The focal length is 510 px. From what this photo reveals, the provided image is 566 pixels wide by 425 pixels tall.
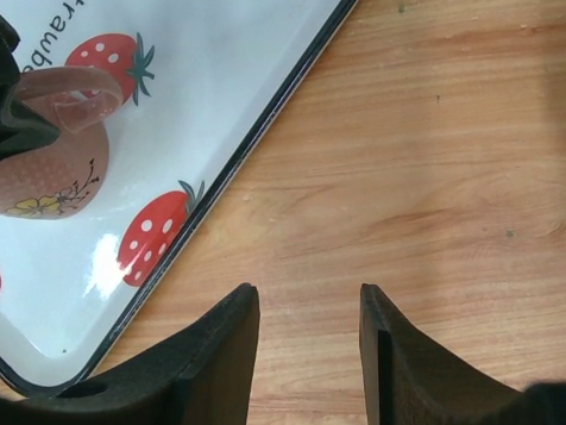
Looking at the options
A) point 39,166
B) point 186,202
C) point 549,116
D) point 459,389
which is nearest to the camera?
point 459,389

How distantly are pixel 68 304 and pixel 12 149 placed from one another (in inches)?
5.39

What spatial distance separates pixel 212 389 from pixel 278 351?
21.3 cm

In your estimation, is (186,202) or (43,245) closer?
(186,202)

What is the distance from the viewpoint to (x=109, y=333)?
0.31 metres

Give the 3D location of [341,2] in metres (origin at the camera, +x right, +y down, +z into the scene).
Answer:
(0.032, -0.111, 0.272)

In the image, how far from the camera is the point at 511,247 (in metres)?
0.26

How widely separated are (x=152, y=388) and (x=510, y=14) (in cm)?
26.6

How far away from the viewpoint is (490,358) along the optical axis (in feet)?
0.85

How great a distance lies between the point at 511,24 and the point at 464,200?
9.5 centimetres

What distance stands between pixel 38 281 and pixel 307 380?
18.9cm

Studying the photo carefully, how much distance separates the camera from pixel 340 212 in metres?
0.29

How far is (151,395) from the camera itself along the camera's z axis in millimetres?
69

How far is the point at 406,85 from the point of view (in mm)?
277

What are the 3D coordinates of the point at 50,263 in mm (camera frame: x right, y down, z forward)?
(-150, 34, 345)

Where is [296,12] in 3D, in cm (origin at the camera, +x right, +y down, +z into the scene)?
(0.9, -11.4, 29.4)

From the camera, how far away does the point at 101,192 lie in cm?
33.4

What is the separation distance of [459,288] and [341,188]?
84mm

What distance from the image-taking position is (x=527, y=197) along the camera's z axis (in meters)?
0.26

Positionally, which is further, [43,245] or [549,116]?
[43,245]

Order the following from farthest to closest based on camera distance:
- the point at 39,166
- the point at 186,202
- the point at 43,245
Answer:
the point at 43,245 > the point at 186,202 > the point at 39,166

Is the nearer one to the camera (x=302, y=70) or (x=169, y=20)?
(x=302, y=70)

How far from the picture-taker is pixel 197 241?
1.032 feet
